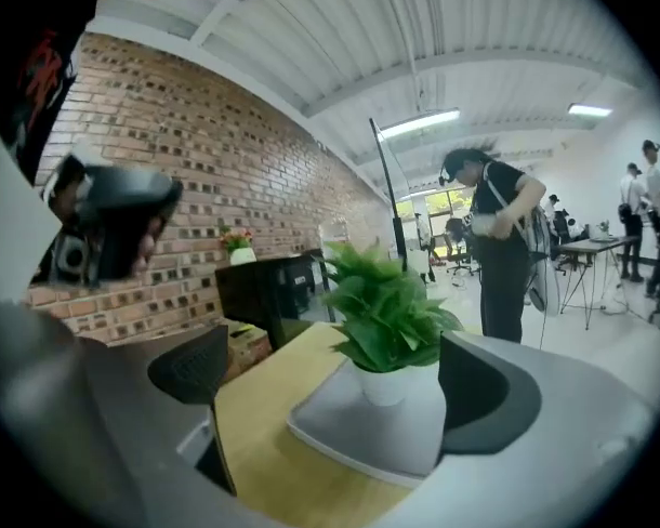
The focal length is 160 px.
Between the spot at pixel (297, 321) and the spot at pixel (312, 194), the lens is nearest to the spot at pixel (297, 321).
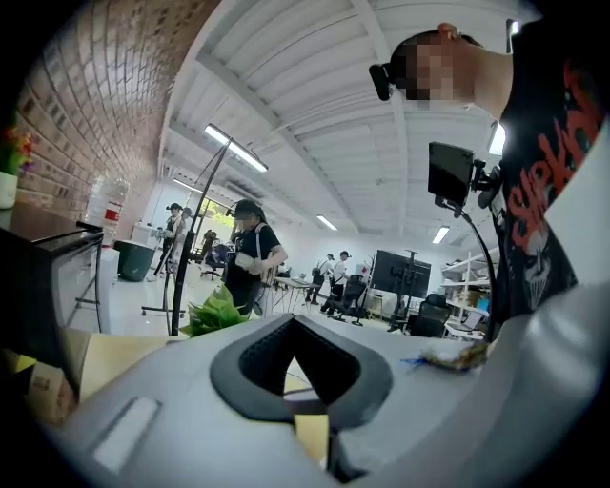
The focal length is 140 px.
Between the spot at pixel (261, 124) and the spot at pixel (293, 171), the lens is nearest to the spot at pixel (261, 124).
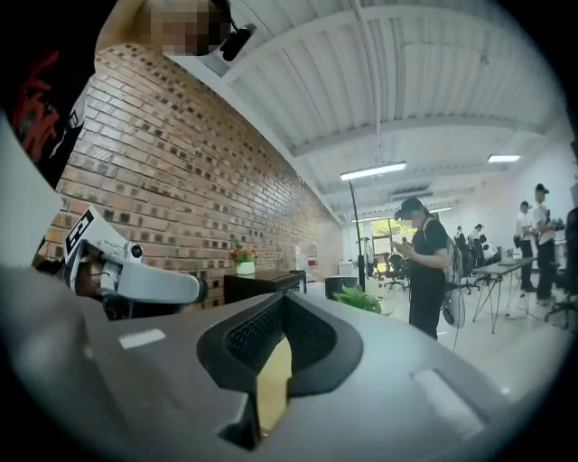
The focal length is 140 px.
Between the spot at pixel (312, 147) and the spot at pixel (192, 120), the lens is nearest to the spot at pixel (192, 120).
